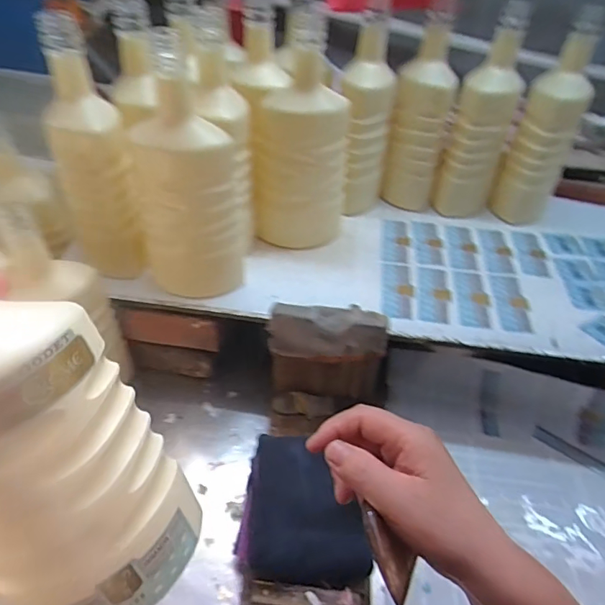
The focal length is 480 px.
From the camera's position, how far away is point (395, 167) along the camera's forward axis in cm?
65.6

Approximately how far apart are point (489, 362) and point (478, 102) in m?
0.31

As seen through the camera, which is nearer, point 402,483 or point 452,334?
point 402,483

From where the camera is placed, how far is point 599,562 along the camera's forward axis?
1.562 feet

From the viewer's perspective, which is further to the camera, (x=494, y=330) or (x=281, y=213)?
(x=281, y=213)

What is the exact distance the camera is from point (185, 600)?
16.81 inches

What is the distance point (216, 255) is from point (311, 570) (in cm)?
31.5

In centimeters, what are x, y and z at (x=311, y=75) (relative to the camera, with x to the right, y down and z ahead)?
(0.9, -23.1, 49.0)

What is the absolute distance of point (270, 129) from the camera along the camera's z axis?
52.6 centimetres

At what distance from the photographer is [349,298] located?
53.9 cm

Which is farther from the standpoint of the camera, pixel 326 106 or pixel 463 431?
pixel 463 431

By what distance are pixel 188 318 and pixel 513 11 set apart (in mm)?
493

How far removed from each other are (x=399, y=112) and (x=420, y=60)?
0.06m

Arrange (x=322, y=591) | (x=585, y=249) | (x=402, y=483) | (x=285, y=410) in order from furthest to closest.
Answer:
(x=585, y=249) > (x=285, y=410) > (x=322, y=591) > (x=402, y=483)

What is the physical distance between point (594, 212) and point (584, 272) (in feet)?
0.72

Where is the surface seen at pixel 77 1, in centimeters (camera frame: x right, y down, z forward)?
(-30.5, -40.8, 65.0)

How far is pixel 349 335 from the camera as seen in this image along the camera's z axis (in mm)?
491

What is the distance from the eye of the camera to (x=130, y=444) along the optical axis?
0.26m

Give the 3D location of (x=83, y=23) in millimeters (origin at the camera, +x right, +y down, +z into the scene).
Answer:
(-302, -385, 662)

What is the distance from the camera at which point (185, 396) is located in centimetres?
58.9

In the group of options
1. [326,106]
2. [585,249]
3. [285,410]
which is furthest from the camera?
[585,249]

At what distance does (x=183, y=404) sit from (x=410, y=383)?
0.28 metres

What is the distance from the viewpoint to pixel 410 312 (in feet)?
1.73
